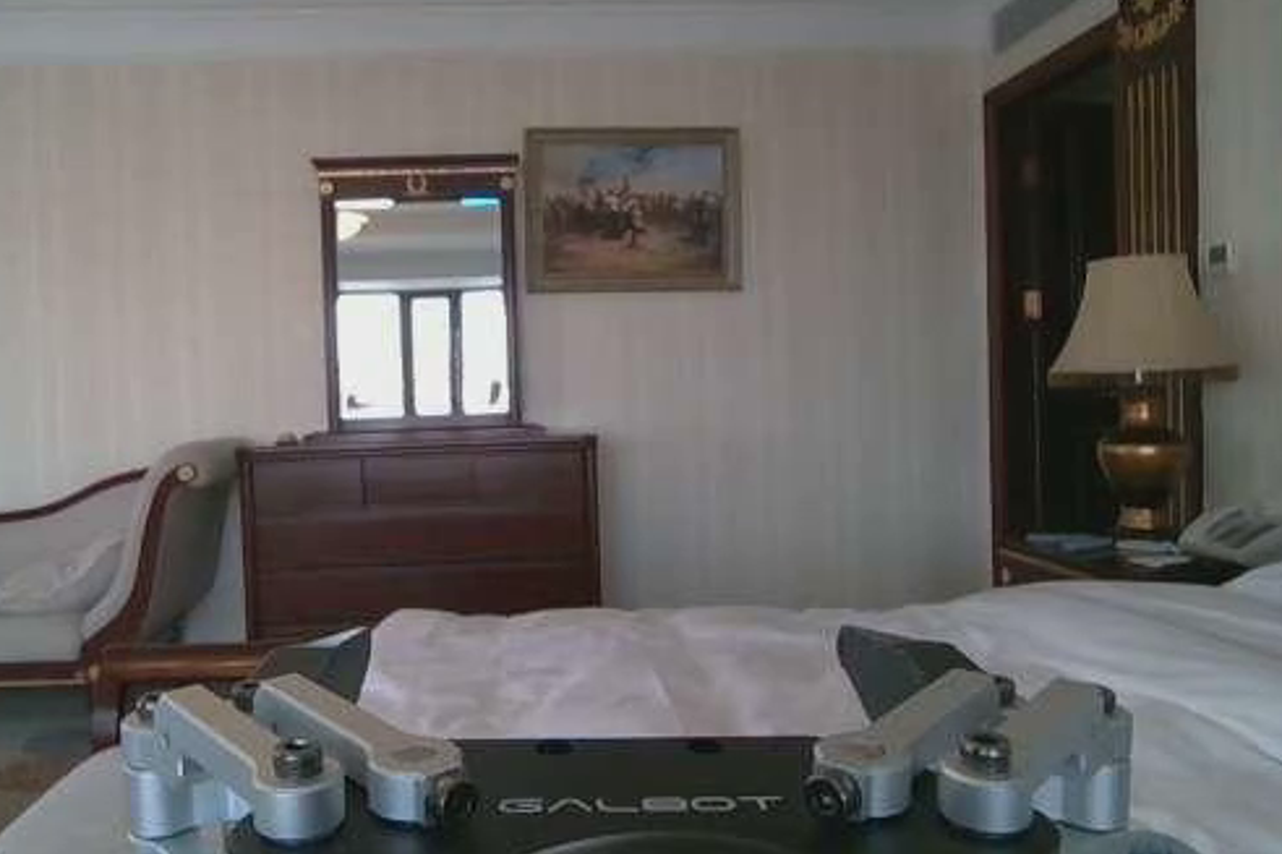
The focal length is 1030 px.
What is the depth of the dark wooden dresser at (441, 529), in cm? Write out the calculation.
Real size ≈ 114.5 cm
Edge pixels: (244, 541), (596, 521)
Size in pixels = √((596 - 244)² + (541 - 521)²) = 353 px
Distance from the camera = focal length × real size / size in pixels = 1030 × 114.5 / 353 = 334.1 cm
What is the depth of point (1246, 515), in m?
2.343
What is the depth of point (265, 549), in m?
3.330
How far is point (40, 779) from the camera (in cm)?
281.4
